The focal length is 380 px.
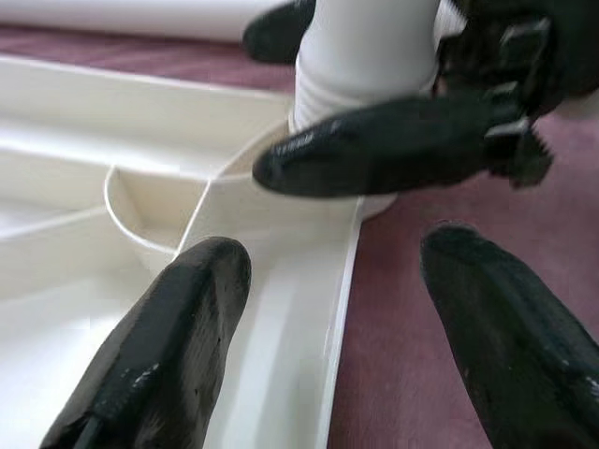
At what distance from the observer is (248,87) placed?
0.205m

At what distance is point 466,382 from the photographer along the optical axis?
3.06 inches

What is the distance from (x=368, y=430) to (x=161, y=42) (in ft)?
0.779

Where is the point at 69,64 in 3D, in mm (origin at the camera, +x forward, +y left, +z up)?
(230, 142, 98)

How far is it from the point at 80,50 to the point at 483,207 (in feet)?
0.820

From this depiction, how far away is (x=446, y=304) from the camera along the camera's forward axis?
0.086 meters

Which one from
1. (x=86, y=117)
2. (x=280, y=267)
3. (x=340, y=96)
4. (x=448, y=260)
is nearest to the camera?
(x=448, y=260)

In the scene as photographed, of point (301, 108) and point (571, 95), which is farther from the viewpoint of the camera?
point (301, 108)

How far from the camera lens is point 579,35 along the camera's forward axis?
88 mm

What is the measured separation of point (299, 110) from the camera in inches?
5.23

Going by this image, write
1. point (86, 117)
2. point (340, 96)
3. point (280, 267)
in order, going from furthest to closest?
point (86, 117) > point (280, 267) > point (340, 96)

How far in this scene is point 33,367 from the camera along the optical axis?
13.1 cm

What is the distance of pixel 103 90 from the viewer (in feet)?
0.619

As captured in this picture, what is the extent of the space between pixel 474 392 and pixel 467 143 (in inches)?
2.08

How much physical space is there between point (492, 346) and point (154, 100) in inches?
6.97

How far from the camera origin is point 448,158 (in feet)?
0.291

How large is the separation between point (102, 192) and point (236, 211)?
0.179 feet

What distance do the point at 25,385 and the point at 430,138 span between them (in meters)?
0.149

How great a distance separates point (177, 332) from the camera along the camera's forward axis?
58 mm

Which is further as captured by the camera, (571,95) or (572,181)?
(572,181)

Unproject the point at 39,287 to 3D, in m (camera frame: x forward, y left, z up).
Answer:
(0.146, 0.102, -0.024)

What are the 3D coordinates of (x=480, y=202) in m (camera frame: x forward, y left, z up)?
(0.169, -0.078, 0.010)

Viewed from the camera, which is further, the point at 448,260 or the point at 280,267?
the point at 280,267
